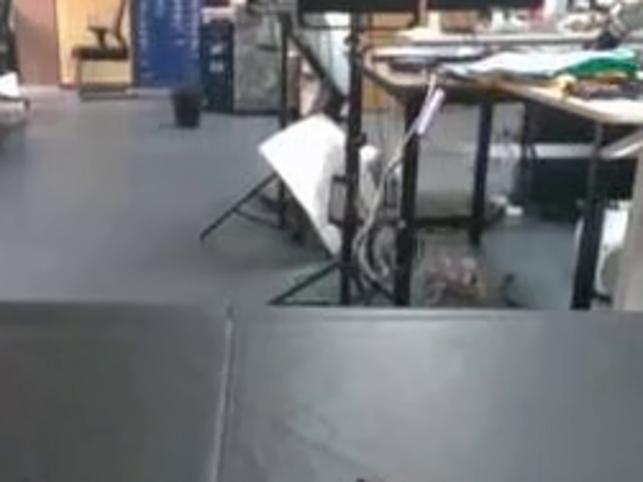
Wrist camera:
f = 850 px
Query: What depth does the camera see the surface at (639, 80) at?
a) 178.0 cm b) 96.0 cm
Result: a
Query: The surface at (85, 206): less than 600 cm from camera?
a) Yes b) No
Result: a
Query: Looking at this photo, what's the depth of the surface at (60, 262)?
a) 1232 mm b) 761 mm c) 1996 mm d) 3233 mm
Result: d
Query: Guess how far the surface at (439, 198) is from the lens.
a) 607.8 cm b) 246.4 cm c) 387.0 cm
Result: c
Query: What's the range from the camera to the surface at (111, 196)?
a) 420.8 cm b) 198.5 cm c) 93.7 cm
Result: a
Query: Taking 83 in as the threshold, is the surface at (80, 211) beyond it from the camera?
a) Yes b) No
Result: a
